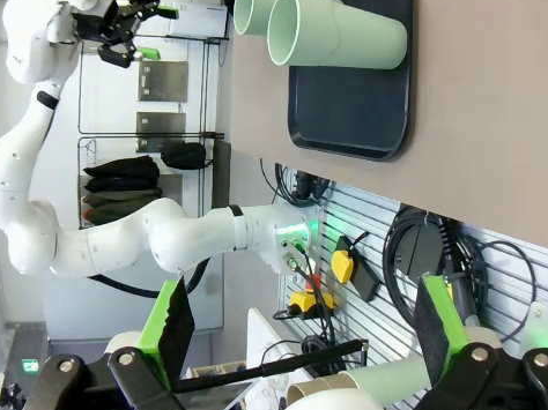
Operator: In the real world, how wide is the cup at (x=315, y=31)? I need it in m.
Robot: 0.075
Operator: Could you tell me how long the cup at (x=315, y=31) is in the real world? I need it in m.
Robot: 0.172
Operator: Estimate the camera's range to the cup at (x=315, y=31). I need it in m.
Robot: 0.426
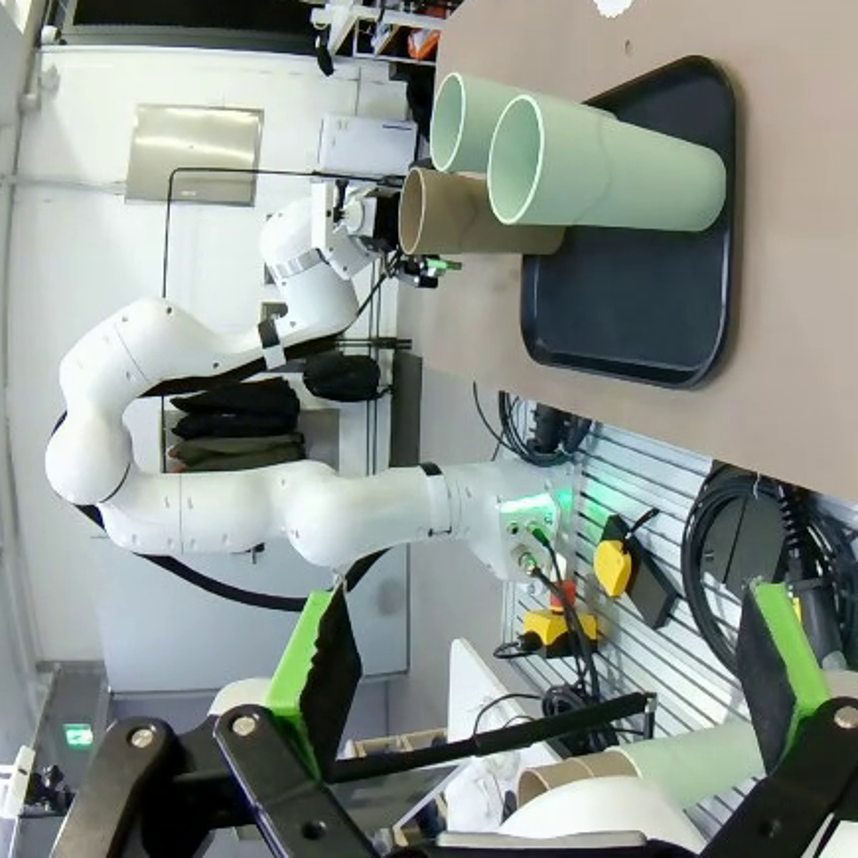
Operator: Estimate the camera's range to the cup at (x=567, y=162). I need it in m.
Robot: 0.424
